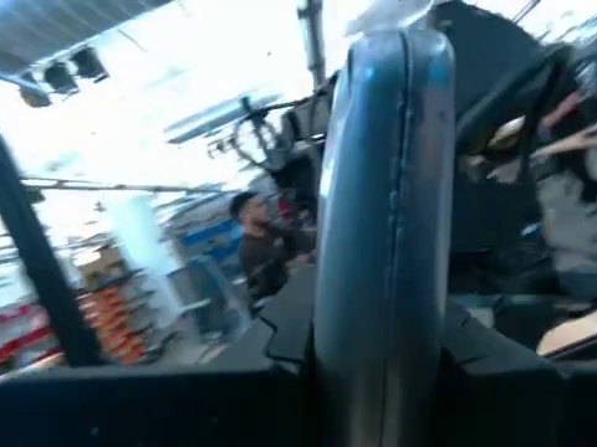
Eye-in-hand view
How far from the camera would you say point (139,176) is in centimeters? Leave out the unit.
436.5
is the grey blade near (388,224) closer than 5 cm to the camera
no
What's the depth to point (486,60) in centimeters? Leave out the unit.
20.8
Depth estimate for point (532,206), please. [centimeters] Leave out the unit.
20.3
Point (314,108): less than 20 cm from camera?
no
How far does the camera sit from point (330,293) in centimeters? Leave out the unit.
6.7
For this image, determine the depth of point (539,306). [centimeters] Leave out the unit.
21.3
